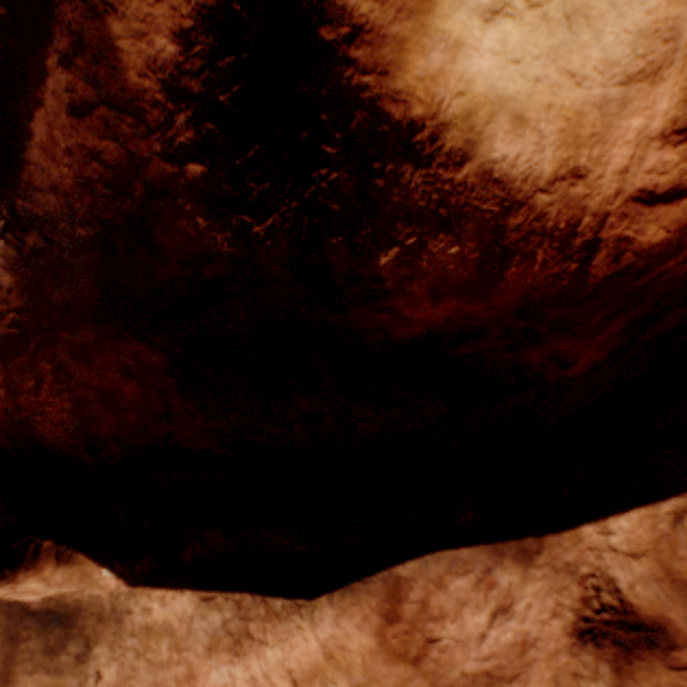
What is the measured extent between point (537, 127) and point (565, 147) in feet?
0.25

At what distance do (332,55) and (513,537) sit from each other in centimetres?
261

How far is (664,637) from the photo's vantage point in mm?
3477

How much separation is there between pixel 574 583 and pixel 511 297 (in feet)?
7.61

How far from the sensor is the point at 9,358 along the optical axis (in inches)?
106

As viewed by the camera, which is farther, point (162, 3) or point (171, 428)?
point (171, 428)

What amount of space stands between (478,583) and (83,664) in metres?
2.29

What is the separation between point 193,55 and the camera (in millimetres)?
1702

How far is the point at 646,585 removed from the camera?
11.6ft

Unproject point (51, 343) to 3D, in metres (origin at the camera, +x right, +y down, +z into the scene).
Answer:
(-1.11, 0.01, 2.59)

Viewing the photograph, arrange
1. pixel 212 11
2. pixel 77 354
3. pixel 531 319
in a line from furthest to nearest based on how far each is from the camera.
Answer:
pixel 77 354 > pixel 531 319 > pixel 212 11

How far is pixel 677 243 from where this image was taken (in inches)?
70.1

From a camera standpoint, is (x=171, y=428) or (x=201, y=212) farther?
(x=171, y=428)

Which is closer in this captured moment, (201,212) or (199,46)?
(199,46)

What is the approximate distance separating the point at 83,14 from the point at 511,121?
99 centimetres

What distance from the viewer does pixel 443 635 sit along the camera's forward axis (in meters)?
3.36

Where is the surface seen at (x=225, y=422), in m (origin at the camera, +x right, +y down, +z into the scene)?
(-0.48, 0.33, 2.76)

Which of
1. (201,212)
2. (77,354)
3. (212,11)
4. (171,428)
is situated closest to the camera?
(212,11)

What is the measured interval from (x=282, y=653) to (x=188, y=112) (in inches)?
104

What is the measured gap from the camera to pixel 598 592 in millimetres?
3581

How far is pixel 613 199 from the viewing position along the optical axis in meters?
1.72

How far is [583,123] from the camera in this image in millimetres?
1672

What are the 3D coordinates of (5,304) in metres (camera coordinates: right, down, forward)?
(-1.24, -0.13, 2.51)
